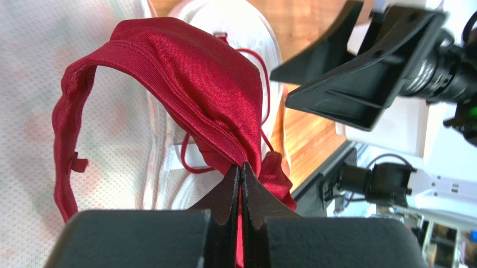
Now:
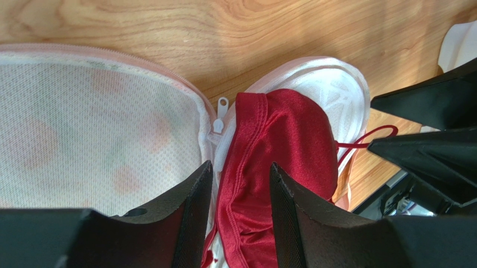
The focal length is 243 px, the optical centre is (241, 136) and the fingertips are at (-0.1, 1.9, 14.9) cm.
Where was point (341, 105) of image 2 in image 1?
[259, 50]
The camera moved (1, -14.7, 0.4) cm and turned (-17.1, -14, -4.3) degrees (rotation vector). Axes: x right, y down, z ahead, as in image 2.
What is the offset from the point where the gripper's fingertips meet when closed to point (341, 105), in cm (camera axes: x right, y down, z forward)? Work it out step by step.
Match in image 1: (259, 50)
Lens distortion: small
Without the rotation = (259, 50) rotated by (17.1, 14, 4.3) degrees = (342, -49)
Parallax in y = -49 - 105 = -154 px
Pixels from centre = -49 - 136 = -185 px
Depth = (focal length * move down - pixels from centre * move ahead) / parallax = (243 * (-14.7) - (-185) * 0.4) / (-154) = (-3572.1 - (-74)) / (-154) = -3498.1 / (-154) = 22.7 cm
Right of the camera = (x - centre x) * depth / focal length = (341 - 241) * 22.7 / 243 = 9.3 cm
Down from the camera = (y - centre y) * depth / focal length = (105 - 136) * 22.7 / 243 = -2.9 cm
Offset = (right, down, depth) - fingertips = (9.3, -2.9, 22.7) - (-0.1, 1.9, 14.9) = (9.4, -4.8, 7.8) cm
Between the fingers? no
